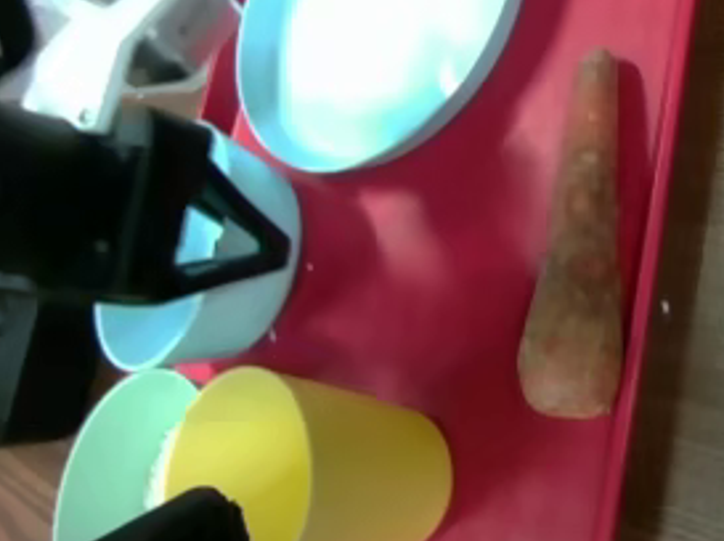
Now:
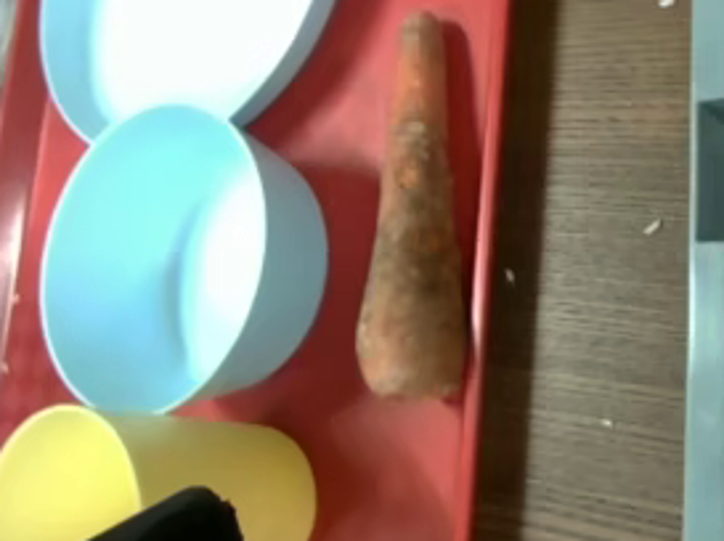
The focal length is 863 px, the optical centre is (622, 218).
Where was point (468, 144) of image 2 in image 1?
[635, 177]
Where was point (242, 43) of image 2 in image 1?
[425, 66]
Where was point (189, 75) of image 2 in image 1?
[373, 92]
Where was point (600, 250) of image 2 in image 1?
out of view
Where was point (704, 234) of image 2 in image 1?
out of view
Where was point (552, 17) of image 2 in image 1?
out of view
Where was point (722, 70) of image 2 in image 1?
out of view
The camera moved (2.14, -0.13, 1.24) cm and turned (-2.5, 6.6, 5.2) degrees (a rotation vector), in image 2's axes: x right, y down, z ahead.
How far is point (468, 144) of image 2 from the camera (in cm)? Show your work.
In image 1: (635, 177)
Lens distortion: small
Corrected for the turn = (635, 177) rotated by (2.5, -6.6, -5.2) degrees = (530, 142)
Parallax in x = 530 − 468 = 62 px
Pixels from centre = 530 − 622 = -92 px
Depth = (focal length × move right − pixels from centre × move ahead) / parallax = (863 × 2.14 − (-92) × 1.24) / 62 = (1846.82 − (-114.08)) / 62 = 1960.9 / 62 = 31.6 cm
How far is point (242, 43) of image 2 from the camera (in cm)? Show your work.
In image 1: (425, 66)
Lens distortion: small
Corrected for the turn = (425, 66) rotated by (2.5, -6.6, -5.2) degrees = (300, 45)
Parallax in x = 300 − 242 = 58 px
Pixels from centre = 300 − 622 = -322 px
Depth = (focal length × move right − pixels from centre × move ahead) / parallax = (863 × 2.14 − (-322) × 1.24) / 58 = (1846.82 − (-399.28)) / 58 = 2246.1 / 58 = 38.7 cm
